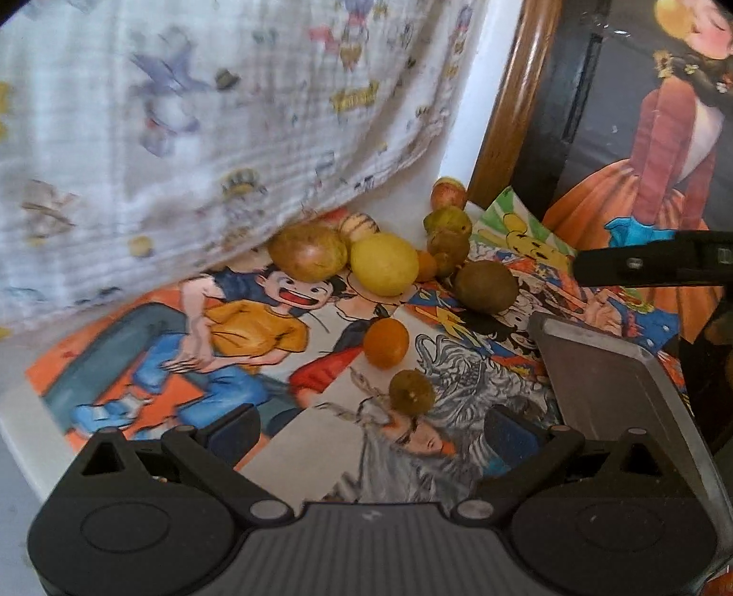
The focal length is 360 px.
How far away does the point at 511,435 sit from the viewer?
10.6cm

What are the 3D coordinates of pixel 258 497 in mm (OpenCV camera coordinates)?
(-22, 40, 60)

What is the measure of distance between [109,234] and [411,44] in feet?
1.084

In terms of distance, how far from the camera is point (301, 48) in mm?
200

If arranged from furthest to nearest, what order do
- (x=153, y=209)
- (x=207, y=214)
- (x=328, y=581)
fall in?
(x=207, y=214), (x=153, y=209), (x=328, y=581)

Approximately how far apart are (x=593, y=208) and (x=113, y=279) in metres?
0.932

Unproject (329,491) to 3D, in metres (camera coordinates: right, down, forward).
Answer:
(-0.018, 0.089, 0.146)

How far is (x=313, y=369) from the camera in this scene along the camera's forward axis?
222 mm

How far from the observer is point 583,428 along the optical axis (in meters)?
0.225

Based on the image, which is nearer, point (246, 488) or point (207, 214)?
point (246, 488)

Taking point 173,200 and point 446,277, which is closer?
point 173,200

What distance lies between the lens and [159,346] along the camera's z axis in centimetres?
19.4

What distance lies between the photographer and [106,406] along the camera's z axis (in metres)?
0.144

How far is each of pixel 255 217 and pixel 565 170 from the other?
0.787m

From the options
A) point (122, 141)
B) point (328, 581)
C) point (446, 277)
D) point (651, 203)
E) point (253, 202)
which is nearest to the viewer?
point (328, 581)

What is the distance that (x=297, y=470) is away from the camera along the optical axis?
0.499 feet

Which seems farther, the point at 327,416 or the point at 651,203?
the point at 651,203

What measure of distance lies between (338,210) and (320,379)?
0.247m

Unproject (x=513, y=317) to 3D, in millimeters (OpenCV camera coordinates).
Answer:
(154, 19, 349)

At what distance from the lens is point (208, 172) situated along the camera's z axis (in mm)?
195

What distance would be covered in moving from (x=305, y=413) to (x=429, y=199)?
0.533 meters

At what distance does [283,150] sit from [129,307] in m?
0.160

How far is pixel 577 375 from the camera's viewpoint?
28.3 cm
